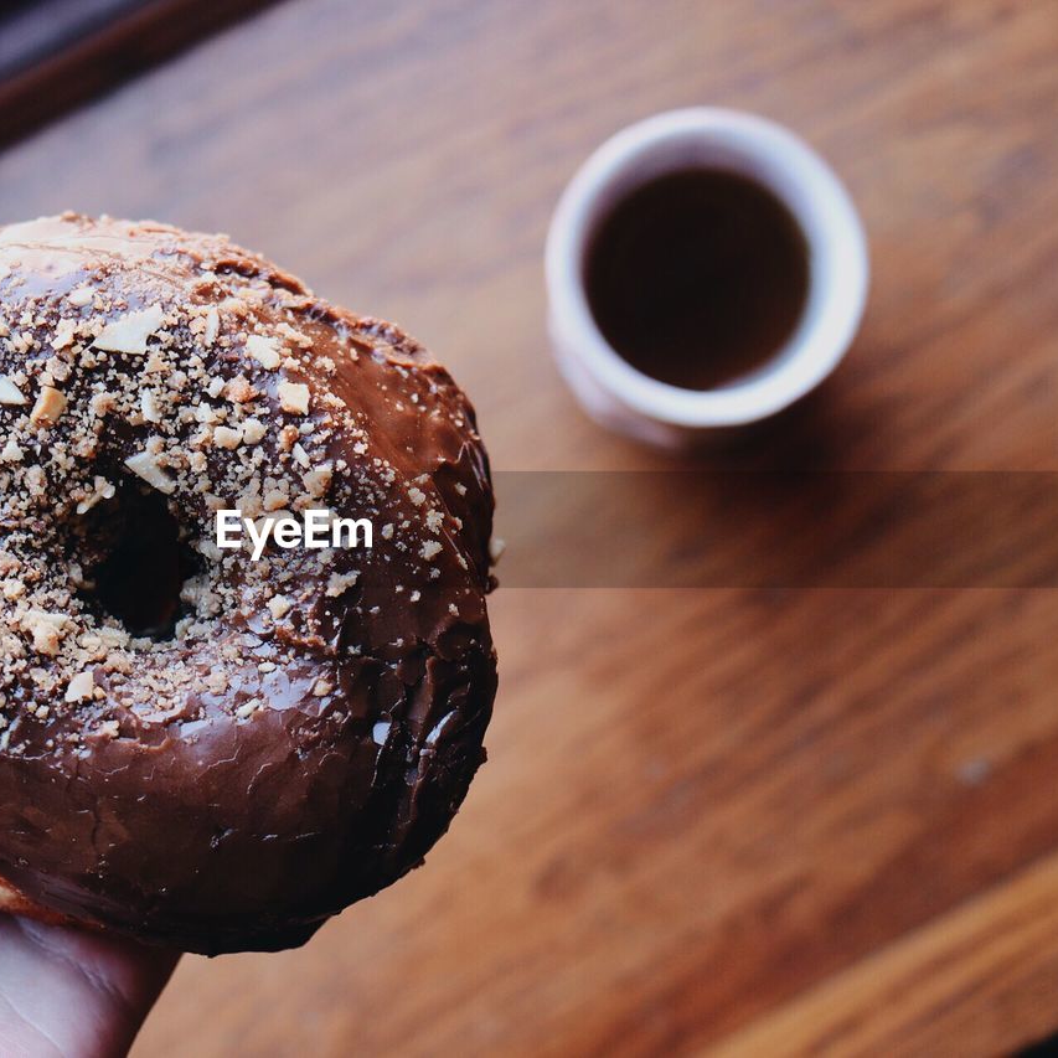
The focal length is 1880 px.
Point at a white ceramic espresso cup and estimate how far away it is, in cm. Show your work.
Position in the image: (775, 176)
Endpoints: (608, 424), (791, 135)
Size in the image = √((791 − 608)² + (424 − 135)²) = 342 px
Physical size ≈ 6.3 cm
Depth = focal length × physical size ÷ size in the image = 1880 × 6.3 ÷ 342 = 34.6 cm
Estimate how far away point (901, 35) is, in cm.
38.7
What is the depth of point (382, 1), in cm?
38.4
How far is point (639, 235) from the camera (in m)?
0.359
